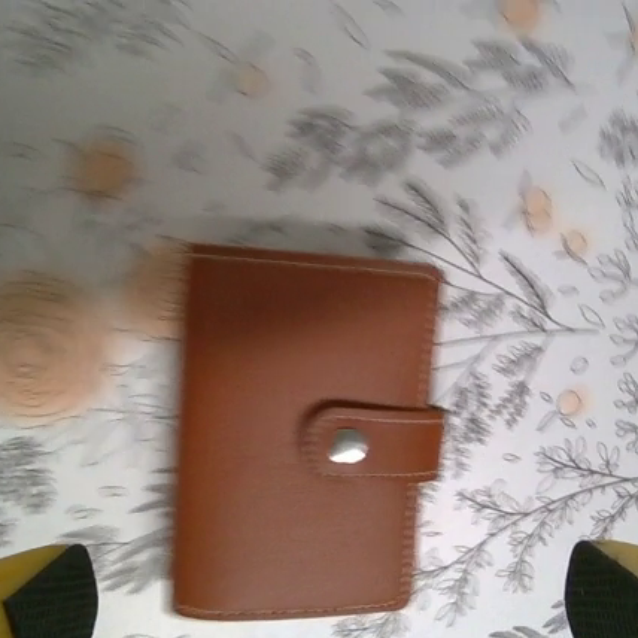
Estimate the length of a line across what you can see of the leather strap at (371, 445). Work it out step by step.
Real size: about 2.1 cm
Opposite edges: (371, 477), (373, 405)
Size in pixels = sqrt((373 - 371)^2 + (477 - 405)^2) = 72 px
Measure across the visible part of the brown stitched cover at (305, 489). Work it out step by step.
Real size: about 10.4 cm
Opposite edges: (300, 616), (317, 254)
Size in pixels = sqrt((317 - 300)^2 + (616 - 254)^2) = 362 px
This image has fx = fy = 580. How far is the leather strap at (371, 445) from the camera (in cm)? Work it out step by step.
Depth = focal length * real size / size in pixels = 580 * 2.1 / 72 = 16.9 cm
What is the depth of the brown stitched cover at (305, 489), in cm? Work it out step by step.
Depth = focal length * real size / size in pixels = 580 * 10.4 / 362 = 16.7 cm
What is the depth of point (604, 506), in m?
0.21
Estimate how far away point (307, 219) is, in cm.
17.5
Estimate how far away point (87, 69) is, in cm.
15.7
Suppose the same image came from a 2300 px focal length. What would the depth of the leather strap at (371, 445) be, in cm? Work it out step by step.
Depth = focal length * real size / size in pixels = 2300 * 2.1 / 72 = 67.1 cm
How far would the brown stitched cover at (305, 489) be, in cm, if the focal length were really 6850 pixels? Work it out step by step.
Depth = focal length * real size / size in pixels = 6850 * 10.4 / 362 = 196.8 cm
